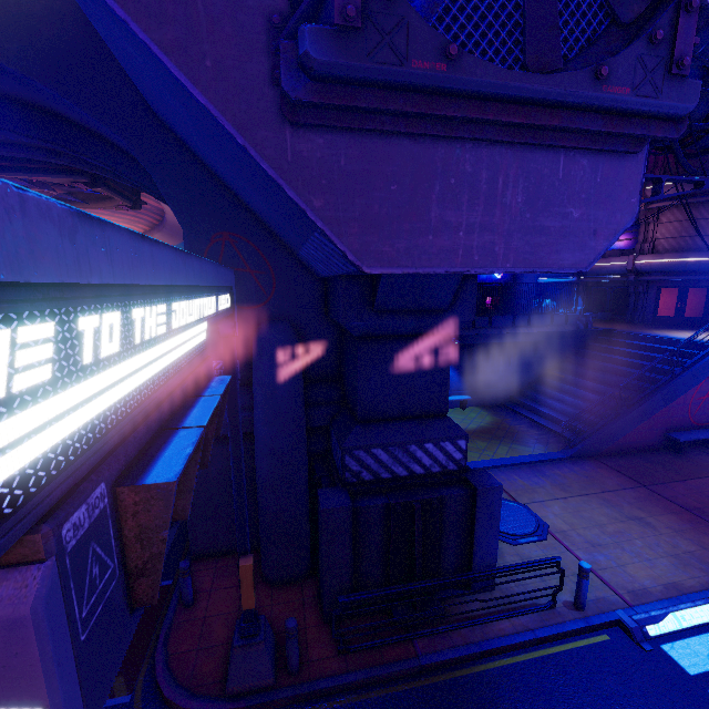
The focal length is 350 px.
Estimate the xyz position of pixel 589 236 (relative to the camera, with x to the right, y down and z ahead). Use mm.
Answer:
(3152, -1580, 4746)

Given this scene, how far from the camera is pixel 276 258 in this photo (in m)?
8.76

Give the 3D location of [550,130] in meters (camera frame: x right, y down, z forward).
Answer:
(2.23, -2.55, 4.04)

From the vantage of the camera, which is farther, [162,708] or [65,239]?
[162,708]

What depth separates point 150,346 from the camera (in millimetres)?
1915

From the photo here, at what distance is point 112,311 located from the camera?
1.50m

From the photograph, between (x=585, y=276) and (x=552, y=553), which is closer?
(x=552, y=553)

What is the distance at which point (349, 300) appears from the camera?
6969mm

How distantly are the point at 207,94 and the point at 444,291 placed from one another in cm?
492

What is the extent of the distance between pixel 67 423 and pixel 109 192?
56.3 feet

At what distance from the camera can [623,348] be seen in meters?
19.5

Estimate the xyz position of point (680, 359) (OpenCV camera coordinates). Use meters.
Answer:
(15.21, 0.23, 16.53)

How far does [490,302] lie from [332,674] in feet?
83.2

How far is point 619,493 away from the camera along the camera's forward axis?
12.1 meters

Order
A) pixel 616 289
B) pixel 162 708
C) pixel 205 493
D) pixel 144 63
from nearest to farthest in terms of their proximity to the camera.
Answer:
1. pixel 144 63
2. pixel 162 708
3. pixel 205 493
4. pixel 616 289

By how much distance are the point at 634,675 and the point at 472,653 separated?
117 inches

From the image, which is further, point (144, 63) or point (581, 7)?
point (144, 63)

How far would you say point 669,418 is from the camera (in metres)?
15.3

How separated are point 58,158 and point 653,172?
106ft

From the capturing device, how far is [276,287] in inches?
350

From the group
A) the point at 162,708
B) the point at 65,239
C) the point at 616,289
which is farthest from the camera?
the point at 616,289

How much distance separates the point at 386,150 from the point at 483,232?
5.04 ft

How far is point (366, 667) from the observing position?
21.7ft
